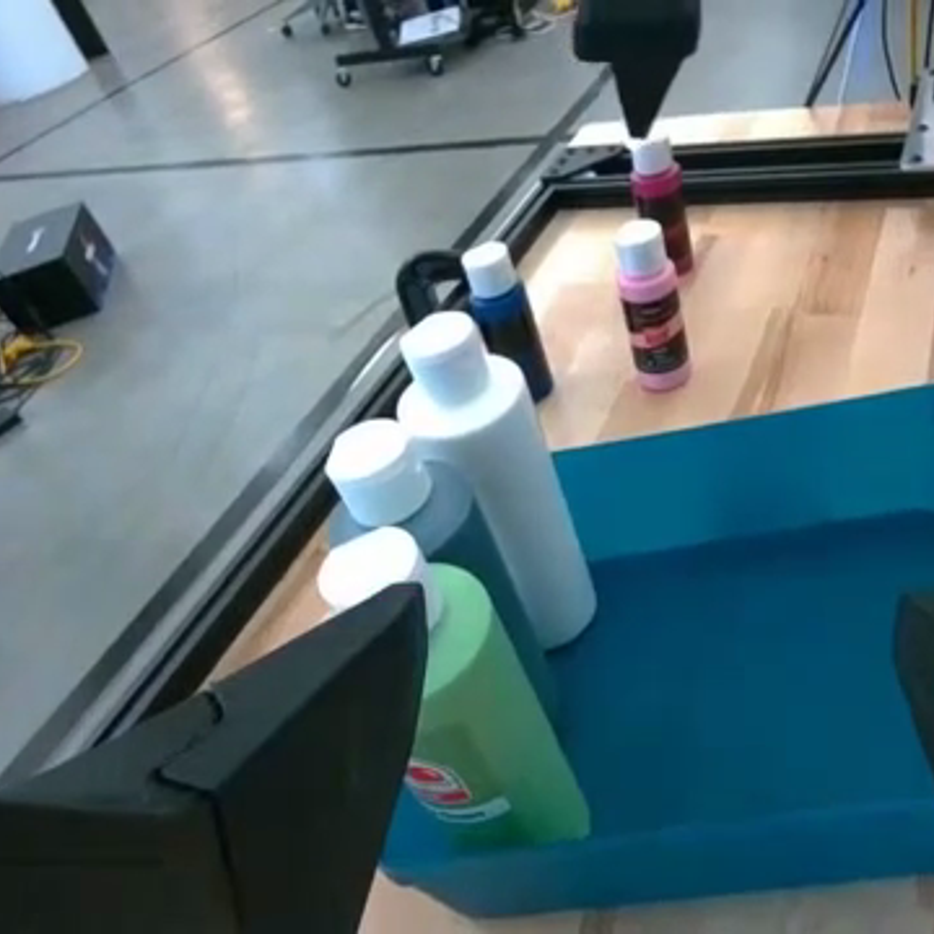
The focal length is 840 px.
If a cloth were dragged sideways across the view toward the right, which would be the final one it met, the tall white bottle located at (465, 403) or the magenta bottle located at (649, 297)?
the magenta bottle
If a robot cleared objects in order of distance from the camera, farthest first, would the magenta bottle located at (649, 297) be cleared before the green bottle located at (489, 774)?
yes
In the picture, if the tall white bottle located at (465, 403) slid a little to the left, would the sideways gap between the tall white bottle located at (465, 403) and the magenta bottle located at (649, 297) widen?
yes
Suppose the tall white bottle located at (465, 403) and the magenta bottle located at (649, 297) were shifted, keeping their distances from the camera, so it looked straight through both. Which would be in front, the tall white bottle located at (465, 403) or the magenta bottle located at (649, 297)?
the tall white bottle
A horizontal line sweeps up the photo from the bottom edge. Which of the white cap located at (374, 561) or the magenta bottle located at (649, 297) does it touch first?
the white cap
